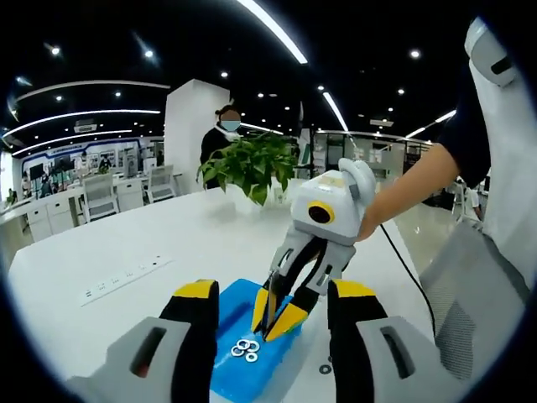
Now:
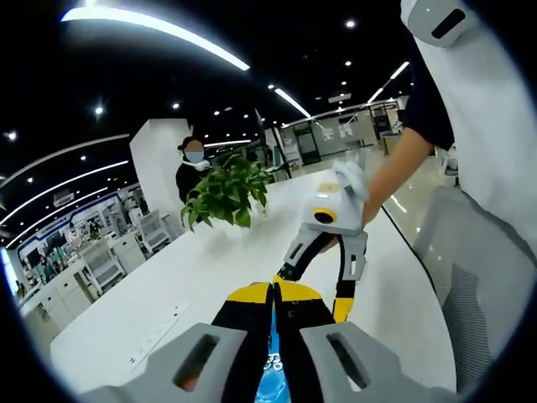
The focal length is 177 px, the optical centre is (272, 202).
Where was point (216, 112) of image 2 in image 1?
[260, 95]
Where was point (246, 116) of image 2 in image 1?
[287, 108]
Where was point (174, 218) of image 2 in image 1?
[186, 178]
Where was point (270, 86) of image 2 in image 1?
[320, 88]
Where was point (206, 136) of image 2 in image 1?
[243, 114]
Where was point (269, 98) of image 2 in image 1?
[315, 99]
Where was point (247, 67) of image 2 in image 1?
[305, 61]
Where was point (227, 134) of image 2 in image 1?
[263, 120]
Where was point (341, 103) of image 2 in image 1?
[380, 128]
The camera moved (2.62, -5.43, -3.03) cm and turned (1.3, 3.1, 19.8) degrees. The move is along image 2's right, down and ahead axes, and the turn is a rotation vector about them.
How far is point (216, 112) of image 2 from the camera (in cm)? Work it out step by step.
In image 1: (260, 95)
Lens distortion: too large to triangulate
Depth: about 396.9 cm
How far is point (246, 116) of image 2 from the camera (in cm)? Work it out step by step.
In image 1: (287, 108)
Lens distortion: too large to triangulate
Depth: about 480.2 cm
